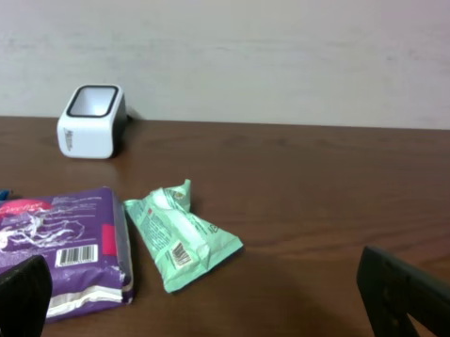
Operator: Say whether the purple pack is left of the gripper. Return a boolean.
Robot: true
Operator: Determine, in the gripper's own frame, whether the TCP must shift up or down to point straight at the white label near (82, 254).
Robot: down
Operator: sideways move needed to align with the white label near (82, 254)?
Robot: left 0.093 metres
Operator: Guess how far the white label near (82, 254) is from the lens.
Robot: roughly 0.244 metres
